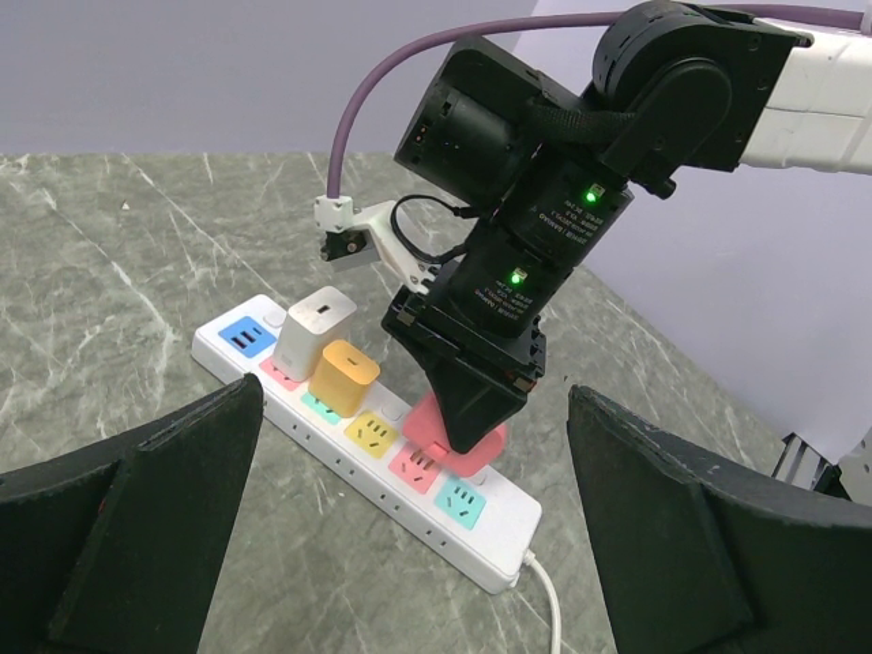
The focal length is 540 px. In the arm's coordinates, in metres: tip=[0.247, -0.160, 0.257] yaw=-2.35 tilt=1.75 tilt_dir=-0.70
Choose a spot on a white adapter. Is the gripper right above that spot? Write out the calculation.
White adapter: pixel (316, 320)
Going straight down, the gripper lands: below the image
Error right in the image ≈ -0.024 m
Error up in the image ≈ 0.201 m
Image right, in the arm's axes = (cos(yaw), sin(yaw)) = (cos(-2.35), sin(-2.35)) = (-0.703, -0.711)
Image up, in the arm's axes = (-sin(yaw), cos(yaw)) = (0.711, -0.703)
Move = error right × image right + error up × image up = -0.024 × (-0.703, -0.711) + 0.201 × (0.711, -0.703) = (0.160, -0.124) m
Goal = tip + move = (0.247, -0.160) + (0.160, -0.124) = (0.407, -0.284) m
Distance to move = √(0.160² + (-0.124)²) = 0.202 m
Lined up (within 0.02 m)? 0.202 ≥ 0.02, so no
